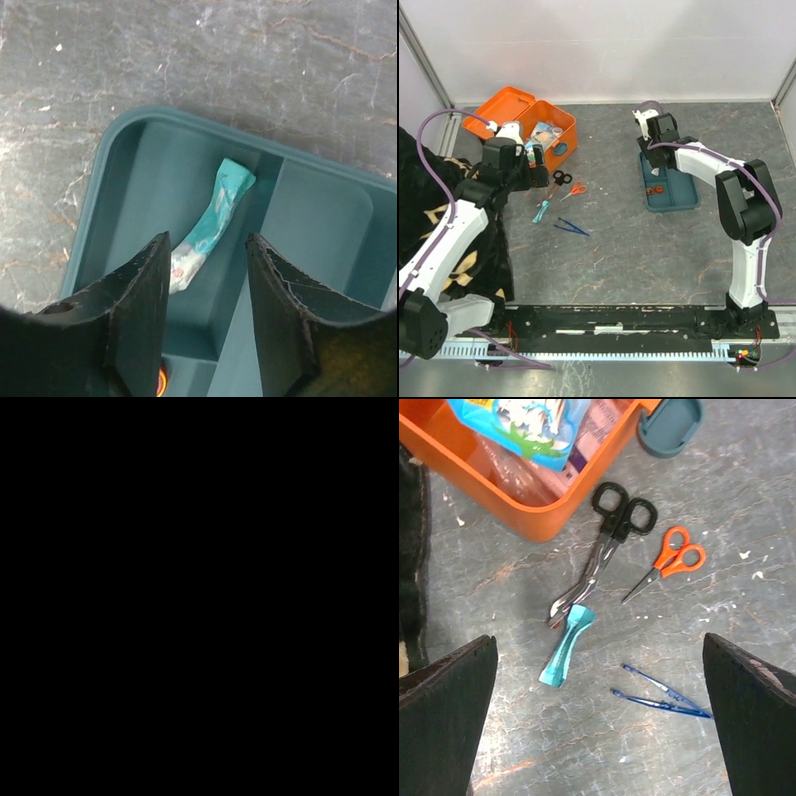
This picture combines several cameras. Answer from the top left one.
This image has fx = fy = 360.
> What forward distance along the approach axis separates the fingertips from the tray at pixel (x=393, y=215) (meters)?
Close to 0.030 m.
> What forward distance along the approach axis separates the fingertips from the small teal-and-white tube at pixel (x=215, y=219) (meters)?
Close to 0.021 m.
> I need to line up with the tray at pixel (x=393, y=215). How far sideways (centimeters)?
Something like 9.6 cm right.
